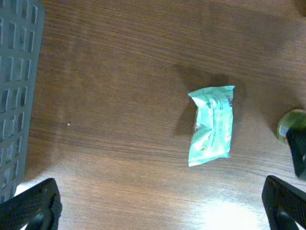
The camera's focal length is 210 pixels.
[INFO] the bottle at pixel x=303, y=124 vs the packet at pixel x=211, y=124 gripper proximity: packet
